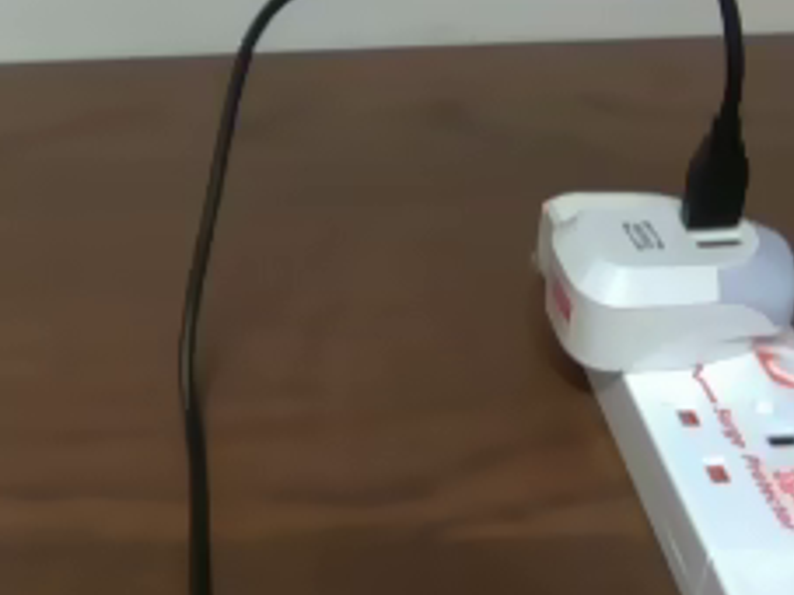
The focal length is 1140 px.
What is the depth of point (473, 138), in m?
0.523
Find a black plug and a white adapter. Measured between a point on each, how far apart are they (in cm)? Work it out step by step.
Black plug: pixel (718, 159), depth: about 33.8 cm
White adapter: pixel (757, 467), depth: about 30.0 cm
Offset in the image plane: about 8.4 cm
Depth offset = 33.8 - 30.0 = 3.8 cm
Distance = sqrt(offset in the image plane^2 + depth offset^2) = sqrt(8.4^2 + 3.8^2) = 9.2 cm
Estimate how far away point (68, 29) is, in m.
0.609
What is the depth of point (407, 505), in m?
0.330
